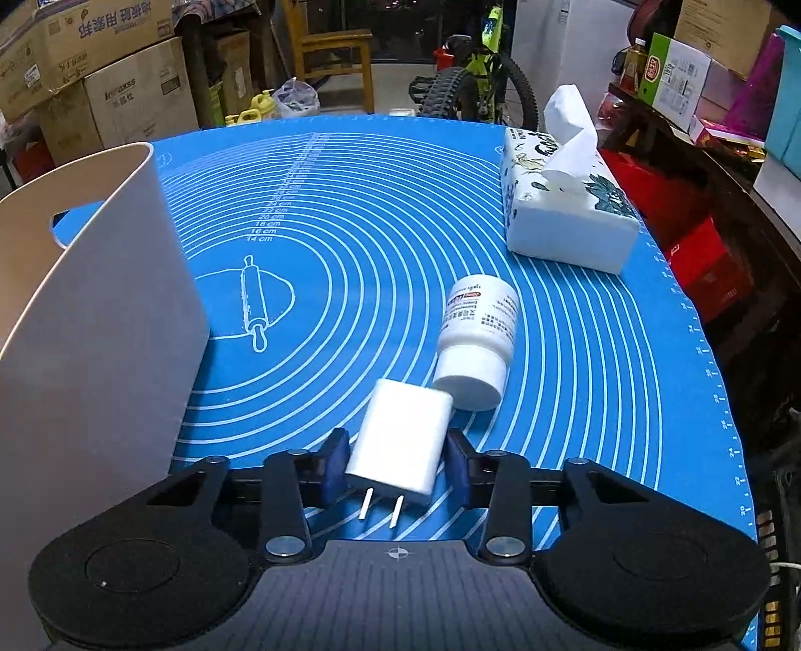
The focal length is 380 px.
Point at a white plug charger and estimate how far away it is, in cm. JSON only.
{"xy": [396, 453], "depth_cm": 13.8}
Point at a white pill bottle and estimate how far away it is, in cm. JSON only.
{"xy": [479, 322], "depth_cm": 16.5}
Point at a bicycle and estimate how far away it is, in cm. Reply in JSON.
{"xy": [490, 100], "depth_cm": 65.1}
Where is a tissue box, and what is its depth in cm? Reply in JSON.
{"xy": [590, 229], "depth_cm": 21.4}
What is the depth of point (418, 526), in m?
0.147
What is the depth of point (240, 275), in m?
0.237
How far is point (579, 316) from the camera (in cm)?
21.7
